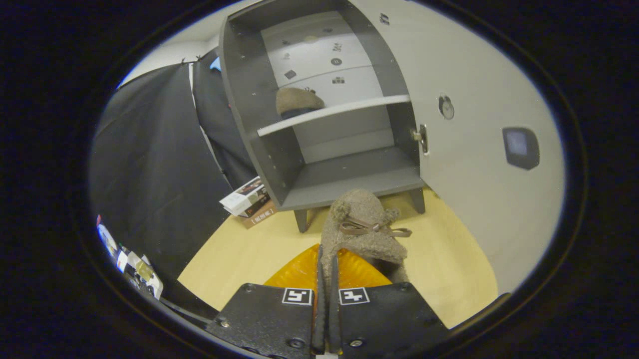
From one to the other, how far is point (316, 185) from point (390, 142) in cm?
34.2

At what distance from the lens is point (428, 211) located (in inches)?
13.95

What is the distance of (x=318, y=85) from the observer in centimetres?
46.7

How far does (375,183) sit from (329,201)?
116 millimetres

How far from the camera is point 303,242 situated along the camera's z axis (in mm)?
409

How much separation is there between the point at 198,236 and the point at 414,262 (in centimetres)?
105.1

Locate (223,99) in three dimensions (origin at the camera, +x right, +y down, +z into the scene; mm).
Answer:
(-618, -573, 710)

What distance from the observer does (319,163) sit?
0.581 m

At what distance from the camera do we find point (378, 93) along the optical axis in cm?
46.4

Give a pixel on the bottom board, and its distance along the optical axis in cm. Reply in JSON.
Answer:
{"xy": [350, 182], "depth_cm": 39.4}

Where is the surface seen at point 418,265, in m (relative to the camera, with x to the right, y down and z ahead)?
(0.182, 0.185, 0.227)

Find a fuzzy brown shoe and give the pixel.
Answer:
(364, 230)

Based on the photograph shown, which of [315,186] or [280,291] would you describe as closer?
[280,291]

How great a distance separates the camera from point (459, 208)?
0.174 meters

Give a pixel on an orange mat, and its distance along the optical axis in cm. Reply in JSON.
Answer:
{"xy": [304, 271], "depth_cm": 9.4}

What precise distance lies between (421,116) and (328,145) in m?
0.389

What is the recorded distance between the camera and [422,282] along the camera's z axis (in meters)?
0.183

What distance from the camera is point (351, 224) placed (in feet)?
0.456

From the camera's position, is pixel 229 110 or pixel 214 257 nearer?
pixel 214 257

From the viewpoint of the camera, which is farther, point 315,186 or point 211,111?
point 211,111
